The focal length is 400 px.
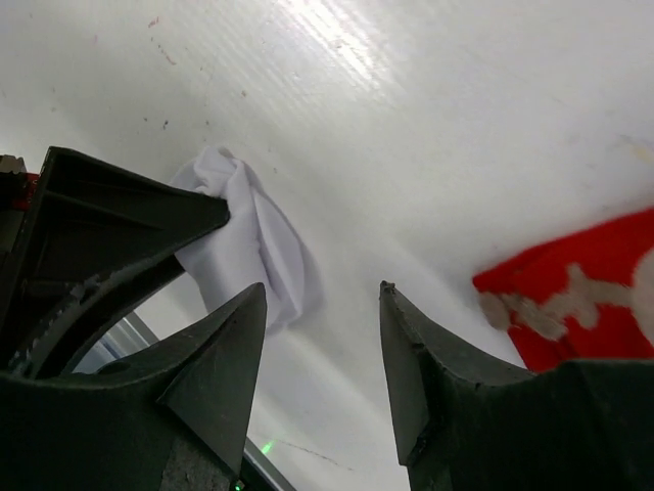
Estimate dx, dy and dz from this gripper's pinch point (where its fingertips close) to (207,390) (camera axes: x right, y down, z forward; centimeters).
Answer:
(-2.2, 1.3, -6.4)

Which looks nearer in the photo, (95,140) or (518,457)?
(518,457)

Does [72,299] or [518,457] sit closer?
[518,457]

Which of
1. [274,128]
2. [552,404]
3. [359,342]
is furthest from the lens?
[359,342]

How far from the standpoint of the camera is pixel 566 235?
15.5 cm

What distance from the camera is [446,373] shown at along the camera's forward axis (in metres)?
0.067

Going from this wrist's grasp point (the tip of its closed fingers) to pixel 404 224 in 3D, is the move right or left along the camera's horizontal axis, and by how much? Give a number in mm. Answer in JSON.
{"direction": "right", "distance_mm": 37}

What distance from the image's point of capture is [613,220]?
5.62 inches

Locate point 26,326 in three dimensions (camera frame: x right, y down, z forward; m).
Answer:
(-0.111, 0.030, 0.143)

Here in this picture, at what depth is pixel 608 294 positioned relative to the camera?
0.148m

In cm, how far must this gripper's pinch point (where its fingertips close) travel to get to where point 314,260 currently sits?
7.3

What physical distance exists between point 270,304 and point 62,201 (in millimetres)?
105

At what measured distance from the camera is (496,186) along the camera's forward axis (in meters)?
0.160

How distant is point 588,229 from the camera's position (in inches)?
5.84

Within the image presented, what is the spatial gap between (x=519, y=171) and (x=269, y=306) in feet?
0.447

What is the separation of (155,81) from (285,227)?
109mm

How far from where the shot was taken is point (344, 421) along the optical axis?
271mm

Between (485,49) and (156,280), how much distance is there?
7.38 inches

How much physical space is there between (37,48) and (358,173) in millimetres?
234

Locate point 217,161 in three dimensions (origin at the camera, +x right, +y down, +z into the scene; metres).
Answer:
(-0.063, -0.044, 0.216)

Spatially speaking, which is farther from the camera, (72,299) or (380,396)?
(380,396)

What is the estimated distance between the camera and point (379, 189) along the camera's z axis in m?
0.185

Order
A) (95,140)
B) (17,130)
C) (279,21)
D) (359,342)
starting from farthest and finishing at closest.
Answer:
(17,130) > (95,140) > (359,342) > (279,21)

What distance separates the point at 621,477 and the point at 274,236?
197 millimetres

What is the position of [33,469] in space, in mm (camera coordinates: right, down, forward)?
(-32, 24, 42)

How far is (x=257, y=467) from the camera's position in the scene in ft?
1.164

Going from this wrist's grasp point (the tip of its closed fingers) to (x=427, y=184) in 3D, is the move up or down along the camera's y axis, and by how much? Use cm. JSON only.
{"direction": "up", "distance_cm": 4.4}
